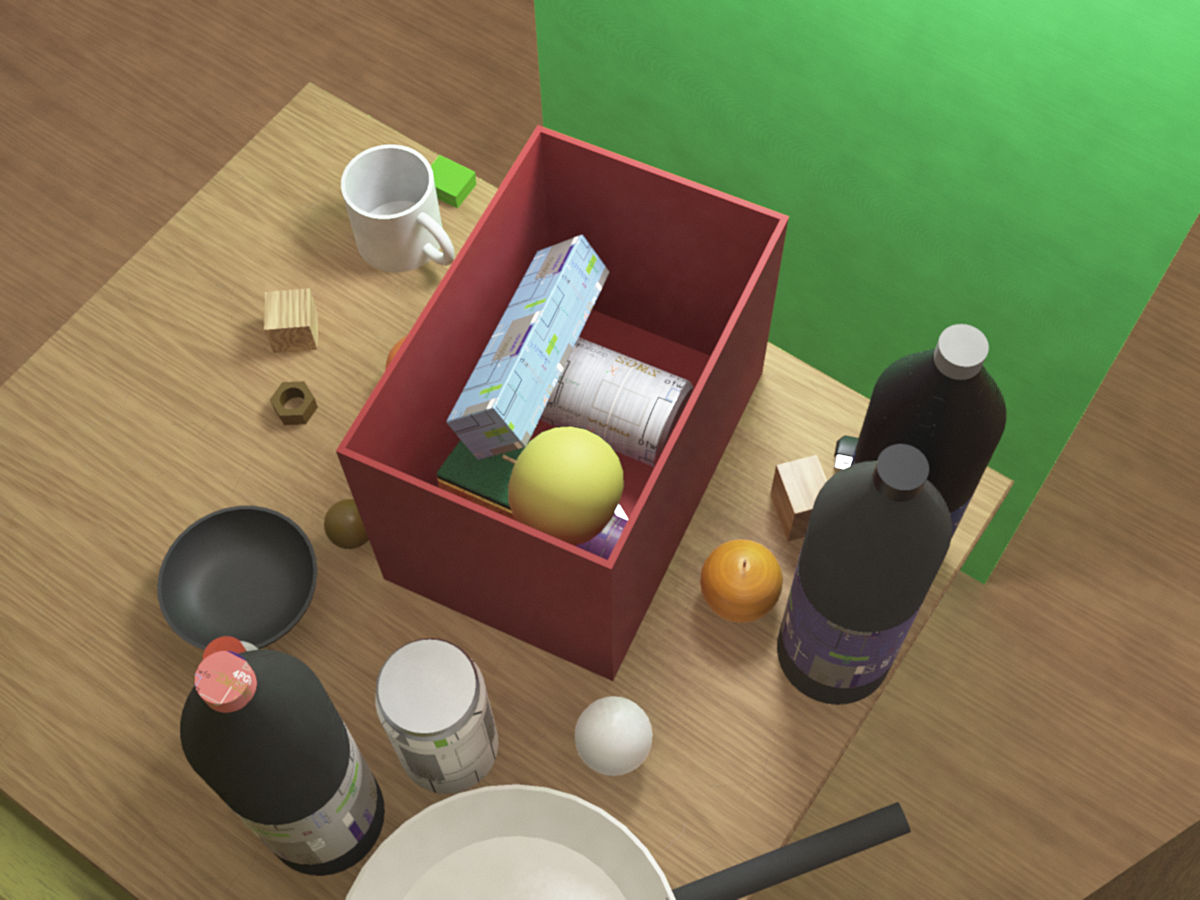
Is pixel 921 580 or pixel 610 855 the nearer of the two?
pixel 921 580

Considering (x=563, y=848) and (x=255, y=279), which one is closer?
(x=563, y=848)

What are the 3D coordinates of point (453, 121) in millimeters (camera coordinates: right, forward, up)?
(-256, 2563, 574)

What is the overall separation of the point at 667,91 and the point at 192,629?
88.3cm

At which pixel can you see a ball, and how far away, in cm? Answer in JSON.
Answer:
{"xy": [345, 525], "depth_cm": 114.0}

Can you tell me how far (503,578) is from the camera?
3.380 feet

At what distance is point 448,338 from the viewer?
1.072 meters

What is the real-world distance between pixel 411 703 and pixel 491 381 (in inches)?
8.92

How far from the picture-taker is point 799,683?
1.100 metres

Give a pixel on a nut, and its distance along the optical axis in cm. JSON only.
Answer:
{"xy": [290, 393], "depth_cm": 122.9}

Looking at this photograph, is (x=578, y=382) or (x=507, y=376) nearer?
(x=507, y=376)

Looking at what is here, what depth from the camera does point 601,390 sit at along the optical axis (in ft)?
3.775

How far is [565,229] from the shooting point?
1.182 meters

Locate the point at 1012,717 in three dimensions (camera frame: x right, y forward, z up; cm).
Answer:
(57.8, 205.7, -37.5)

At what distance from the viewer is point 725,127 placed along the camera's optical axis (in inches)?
66.18

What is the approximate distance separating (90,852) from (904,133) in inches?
40.22

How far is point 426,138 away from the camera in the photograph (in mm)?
2547

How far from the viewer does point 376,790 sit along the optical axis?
1043 millimetres

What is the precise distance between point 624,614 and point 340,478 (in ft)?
0.964
